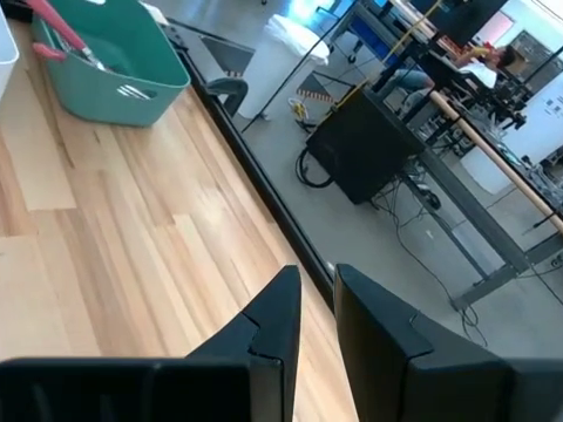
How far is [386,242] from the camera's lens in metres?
2.64

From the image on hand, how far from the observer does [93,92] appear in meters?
0.41

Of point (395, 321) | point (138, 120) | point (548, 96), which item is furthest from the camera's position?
point (548, 96)

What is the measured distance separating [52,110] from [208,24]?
10.376 feet

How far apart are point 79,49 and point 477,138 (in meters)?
2.42

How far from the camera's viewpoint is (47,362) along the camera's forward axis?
35 mm

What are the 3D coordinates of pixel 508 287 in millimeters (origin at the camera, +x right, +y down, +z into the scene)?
(2047, 693, 3381)

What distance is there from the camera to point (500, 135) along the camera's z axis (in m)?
2.72

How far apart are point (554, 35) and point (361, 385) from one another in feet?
14.78

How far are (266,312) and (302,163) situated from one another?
250.6 centimetres

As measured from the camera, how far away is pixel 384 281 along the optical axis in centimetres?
229.1

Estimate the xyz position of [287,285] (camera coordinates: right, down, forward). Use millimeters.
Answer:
(2, 17, 89)

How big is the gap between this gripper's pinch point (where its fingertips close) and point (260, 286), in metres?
0.34

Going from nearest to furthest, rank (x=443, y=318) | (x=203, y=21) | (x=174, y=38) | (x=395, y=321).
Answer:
(x=395, y=321)
(x=174, y=38)
(x=443, y=318)
(x=203, y=21)

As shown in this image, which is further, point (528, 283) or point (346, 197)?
point (528, 283)

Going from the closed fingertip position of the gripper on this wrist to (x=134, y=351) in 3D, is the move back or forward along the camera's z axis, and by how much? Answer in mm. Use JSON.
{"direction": "forward", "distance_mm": 200}

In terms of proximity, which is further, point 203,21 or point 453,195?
point 203,21

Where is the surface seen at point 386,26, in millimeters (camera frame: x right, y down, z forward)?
(1094, -1923, 3935)

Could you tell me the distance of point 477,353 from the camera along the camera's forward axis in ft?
0.19

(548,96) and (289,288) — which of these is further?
(548,96)

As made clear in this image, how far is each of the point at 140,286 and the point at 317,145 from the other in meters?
2.37

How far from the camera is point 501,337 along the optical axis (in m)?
2.71

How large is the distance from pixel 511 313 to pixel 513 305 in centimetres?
14.9

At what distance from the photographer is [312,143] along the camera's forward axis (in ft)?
8.69

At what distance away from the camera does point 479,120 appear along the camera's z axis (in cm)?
267.4

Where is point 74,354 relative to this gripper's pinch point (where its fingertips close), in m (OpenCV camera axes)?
(-0.166, 0.088, 0.173)

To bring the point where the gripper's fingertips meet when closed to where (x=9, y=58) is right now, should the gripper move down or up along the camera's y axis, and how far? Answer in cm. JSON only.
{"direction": "up", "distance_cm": 15.5}
